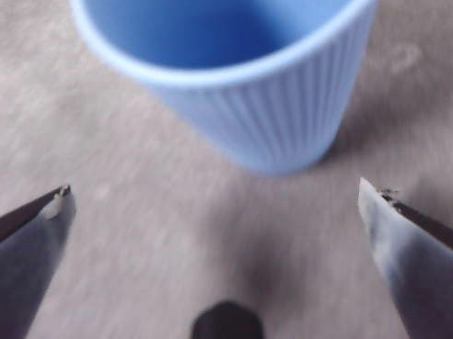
how far is the cup off the gripper line vertically in the hand cam
(Unit: centimeters)

5.5 centimeters up.

Along the approach direction, how far must the gripper still advance to reach the cup (centimeters)?

5.6 centimeters.

How far is the cup displaced sideways from the gripper fingers (centimeters)?

0.5 centimeters right.

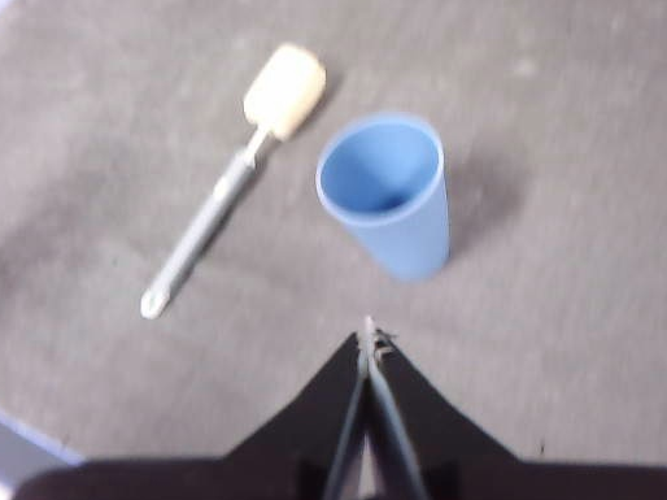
Along the approach direction, how far must the gripper still advance to reach the grey handle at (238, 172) (centimeters)?

38.9 centimeters.

How far is the cup displaced sideways from the gripper fingers (centimeters)?

0.9 centimeters right.

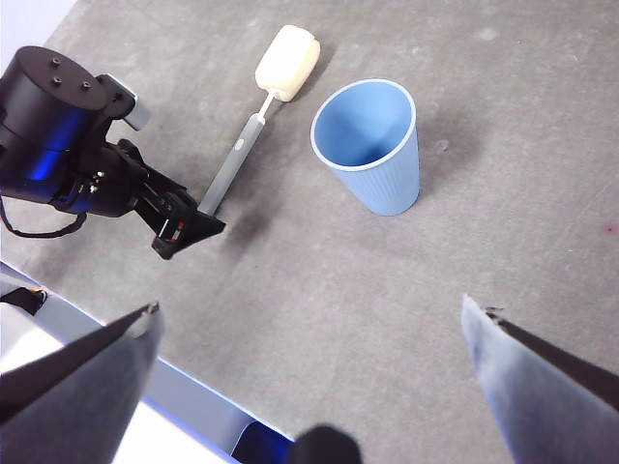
Along the approach direction, how far must the gripper still advance to reach the cup (centimeters)?

27.8 centimeters.

How far is the grey handle displaced sideways from the gripper fingers (centimeters)?

7.2 centimeters left.

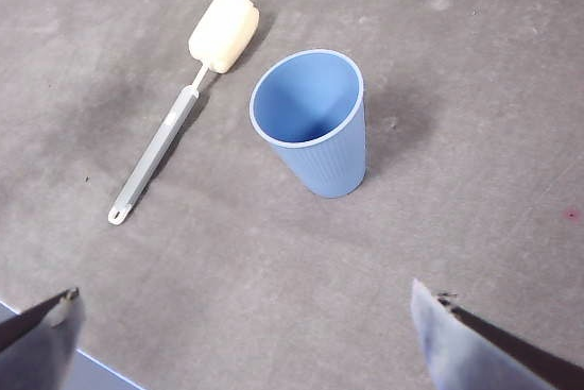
Along the approach direction, how far must the gripper still advance to reach the handle (centimeters)?

37.9 centimeters.

How far is the handle displaced sideways from the gripper fingers (centimeters)?

8.4 centimeters left.

